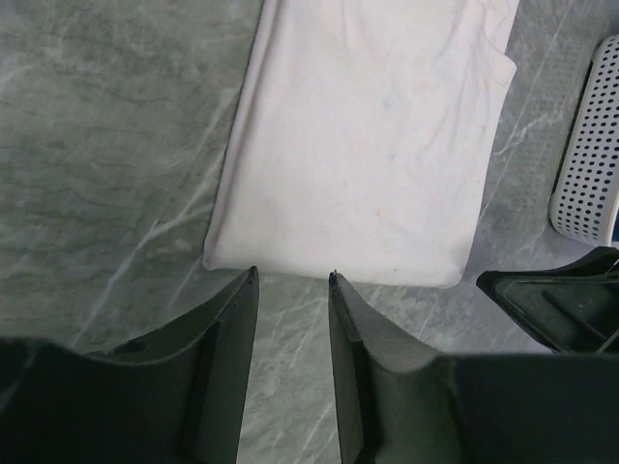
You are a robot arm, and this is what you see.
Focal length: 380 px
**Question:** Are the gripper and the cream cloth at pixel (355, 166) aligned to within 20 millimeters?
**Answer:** no

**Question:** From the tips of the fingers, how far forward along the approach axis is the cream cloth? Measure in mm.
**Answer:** 101 millimeters

